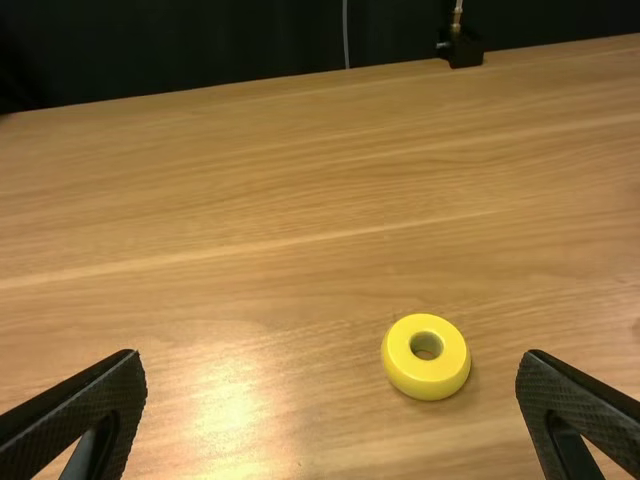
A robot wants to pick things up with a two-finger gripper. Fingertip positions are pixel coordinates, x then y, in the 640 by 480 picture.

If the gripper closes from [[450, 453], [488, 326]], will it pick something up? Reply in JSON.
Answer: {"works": false, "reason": "slips"}

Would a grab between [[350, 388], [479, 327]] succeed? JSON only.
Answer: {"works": true}

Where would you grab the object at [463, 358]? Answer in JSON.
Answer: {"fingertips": [[364, 348], [487, 380]]}

